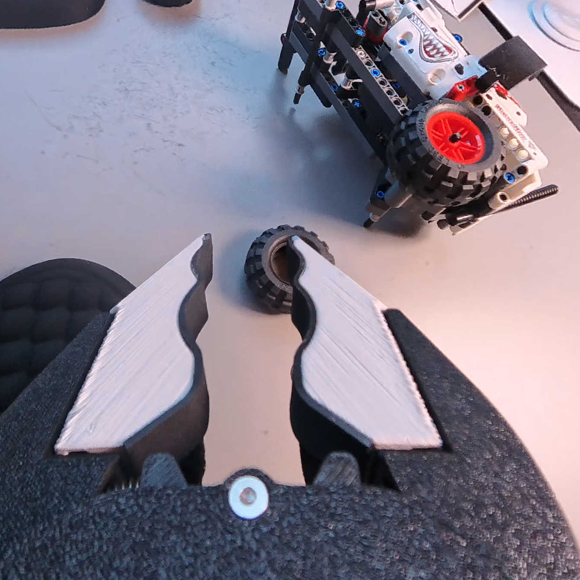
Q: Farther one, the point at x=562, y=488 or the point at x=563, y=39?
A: The point at x=563, y=39
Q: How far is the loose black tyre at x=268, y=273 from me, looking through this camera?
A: Around 20.1 centimeters
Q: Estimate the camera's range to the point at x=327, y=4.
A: Around 20.6 centimeters
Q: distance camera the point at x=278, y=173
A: Around 25.6 centimeters
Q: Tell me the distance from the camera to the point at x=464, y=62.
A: Around 20.9 centimeters
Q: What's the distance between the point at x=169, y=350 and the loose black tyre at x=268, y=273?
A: Around 12.4 centimeters
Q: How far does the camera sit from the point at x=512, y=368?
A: Around 25.6 centimeters
